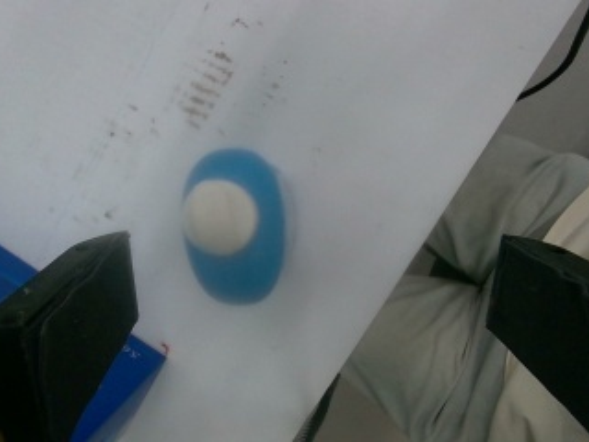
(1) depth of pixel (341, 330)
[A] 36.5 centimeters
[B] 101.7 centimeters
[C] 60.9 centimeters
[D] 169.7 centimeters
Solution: [A] 36.5 centimeters
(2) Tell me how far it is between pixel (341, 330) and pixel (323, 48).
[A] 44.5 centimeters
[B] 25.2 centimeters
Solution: [B] 25.2 centimeters
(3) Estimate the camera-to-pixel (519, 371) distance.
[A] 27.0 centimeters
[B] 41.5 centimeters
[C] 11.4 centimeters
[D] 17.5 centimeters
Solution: [B] 41.5 centimeters
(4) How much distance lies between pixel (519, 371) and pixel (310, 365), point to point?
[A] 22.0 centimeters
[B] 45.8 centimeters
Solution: [A] 22.0 centimeters
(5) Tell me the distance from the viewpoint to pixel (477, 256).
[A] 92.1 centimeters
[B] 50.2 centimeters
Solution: [B] 50.2 centimeters
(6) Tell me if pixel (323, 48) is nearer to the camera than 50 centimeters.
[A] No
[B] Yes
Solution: [B] Yes
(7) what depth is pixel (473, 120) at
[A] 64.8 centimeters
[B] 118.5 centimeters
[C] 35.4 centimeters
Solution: [C] 35.4 centimeters
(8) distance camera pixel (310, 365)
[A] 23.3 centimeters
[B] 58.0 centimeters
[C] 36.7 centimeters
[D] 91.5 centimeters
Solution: [C] 36.7 centimeters
